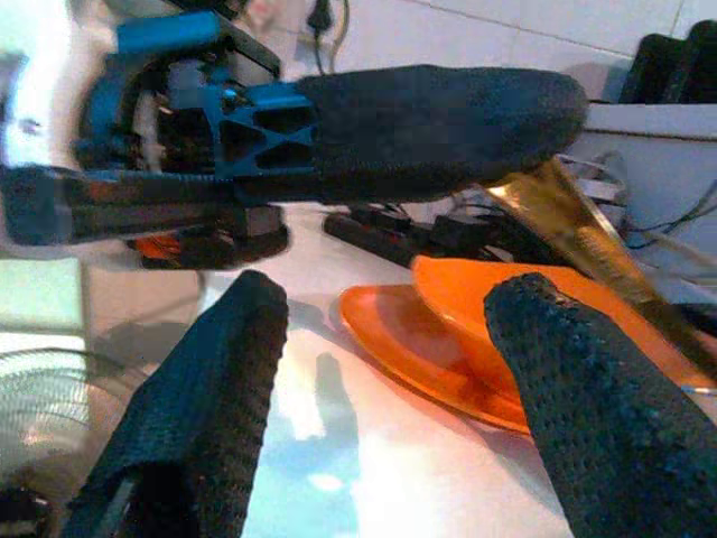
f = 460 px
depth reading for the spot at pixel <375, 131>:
4.5 in
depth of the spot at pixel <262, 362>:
3.1 in
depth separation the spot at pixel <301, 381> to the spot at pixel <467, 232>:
9.9 in
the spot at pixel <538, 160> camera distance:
4.5 in
